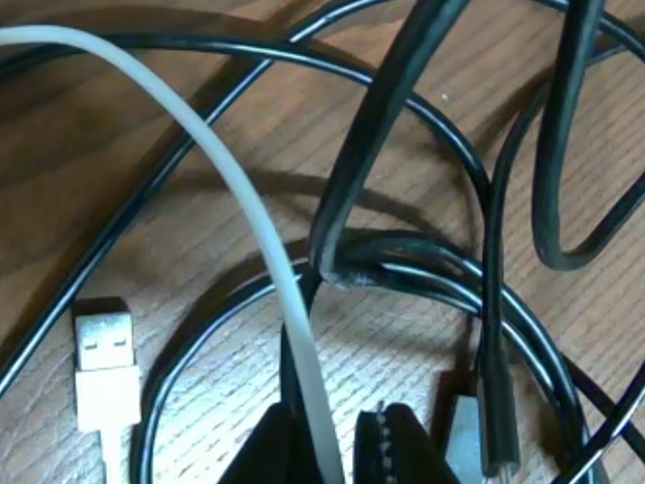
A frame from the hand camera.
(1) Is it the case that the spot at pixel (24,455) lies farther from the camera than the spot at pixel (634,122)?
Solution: Nope
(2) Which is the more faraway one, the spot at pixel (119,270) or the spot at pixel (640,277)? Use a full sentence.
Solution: Of the spot at pixel (119,270) and the spot at pixel (640,277), the more remote from the camera is the spot at pixel (640,277).
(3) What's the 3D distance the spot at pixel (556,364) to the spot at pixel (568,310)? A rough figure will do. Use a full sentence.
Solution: The real-world distance between the spot at pixel (556,364) and the spot at pixel (568,310) is approximately 2cm.
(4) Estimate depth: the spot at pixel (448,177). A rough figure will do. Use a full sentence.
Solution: Measured from the camera, the spot at pixel (448,177) is 17cm away.
